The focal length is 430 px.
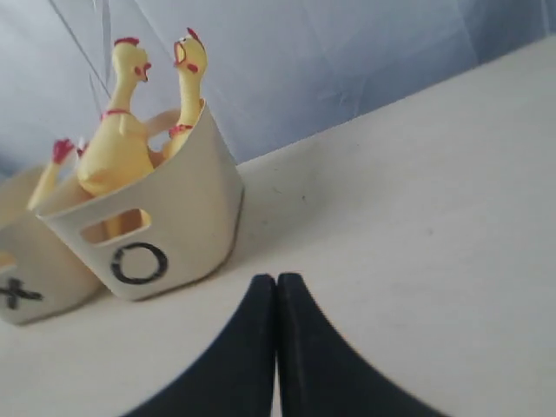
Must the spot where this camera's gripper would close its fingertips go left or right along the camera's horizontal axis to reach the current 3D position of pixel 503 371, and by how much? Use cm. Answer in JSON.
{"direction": "right", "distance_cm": 14.4}

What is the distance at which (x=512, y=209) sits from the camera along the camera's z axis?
1.246ft

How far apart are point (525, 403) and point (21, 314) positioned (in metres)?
0.546

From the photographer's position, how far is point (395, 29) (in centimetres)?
70.2

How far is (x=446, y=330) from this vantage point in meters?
0.312

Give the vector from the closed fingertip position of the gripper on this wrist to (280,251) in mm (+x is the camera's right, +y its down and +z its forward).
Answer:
(4, 36, 352)

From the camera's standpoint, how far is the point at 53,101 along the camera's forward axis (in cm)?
82.6

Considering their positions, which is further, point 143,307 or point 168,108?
point 168,108

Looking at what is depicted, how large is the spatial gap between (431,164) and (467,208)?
3.73 inches

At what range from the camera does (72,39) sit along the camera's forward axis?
0.756 meters

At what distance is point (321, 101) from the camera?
30.64 inches

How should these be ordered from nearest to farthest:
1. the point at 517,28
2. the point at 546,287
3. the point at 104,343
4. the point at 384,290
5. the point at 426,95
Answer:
the point at 546,287 < the point at 384,290 < the point at 104,343 < the point at 426,95 < the point at 517,28

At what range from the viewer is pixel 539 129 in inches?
17.76

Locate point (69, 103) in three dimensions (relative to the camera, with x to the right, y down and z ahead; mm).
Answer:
(-397, -166, 825)

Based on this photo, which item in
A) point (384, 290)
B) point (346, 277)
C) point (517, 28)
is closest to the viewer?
point (384, 290)

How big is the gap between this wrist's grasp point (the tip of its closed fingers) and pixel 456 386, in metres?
0.218

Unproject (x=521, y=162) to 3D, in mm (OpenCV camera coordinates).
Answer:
(240, -27, 423)

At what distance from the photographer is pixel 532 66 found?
0.565 m

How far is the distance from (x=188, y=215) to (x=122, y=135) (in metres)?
0.162

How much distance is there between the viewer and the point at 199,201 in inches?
18.13

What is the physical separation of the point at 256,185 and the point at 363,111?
276 millimetres

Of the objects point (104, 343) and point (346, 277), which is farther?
point (104, 343)

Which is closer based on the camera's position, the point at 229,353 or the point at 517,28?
the point at 229,353

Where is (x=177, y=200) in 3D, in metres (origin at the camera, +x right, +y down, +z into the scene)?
(-0.101, 0.010, 0.435)

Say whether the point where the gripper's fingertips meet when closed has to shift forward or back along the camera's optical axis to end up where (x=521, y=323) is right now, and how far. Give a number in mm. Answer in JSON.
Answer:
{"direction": "forward", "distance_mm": 174}

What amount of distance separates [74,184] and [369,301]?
1.245 feet

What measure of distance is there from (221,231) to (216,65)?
379 mm
